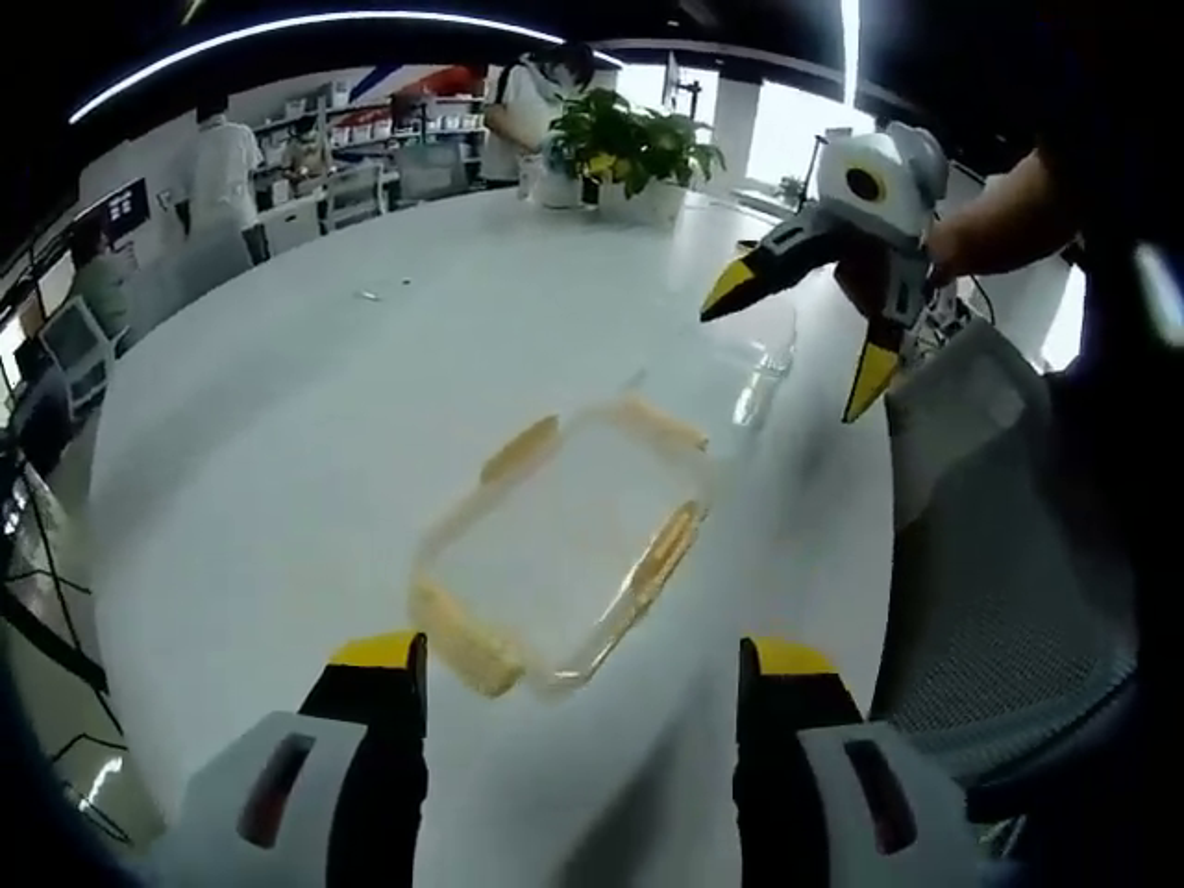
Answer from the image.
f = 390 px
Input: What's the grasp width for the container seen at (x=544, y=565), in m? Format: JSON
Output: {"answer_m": 0.111}
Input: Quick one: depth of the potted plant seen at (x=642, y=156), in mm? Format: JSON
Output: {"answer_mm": 624}
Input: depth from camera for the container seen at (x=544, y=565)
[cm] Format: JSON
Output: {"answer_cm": 19.6}
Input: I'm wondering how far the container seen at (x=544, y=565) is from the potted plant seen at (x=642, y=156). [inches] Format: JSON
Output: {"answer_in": 31.7}
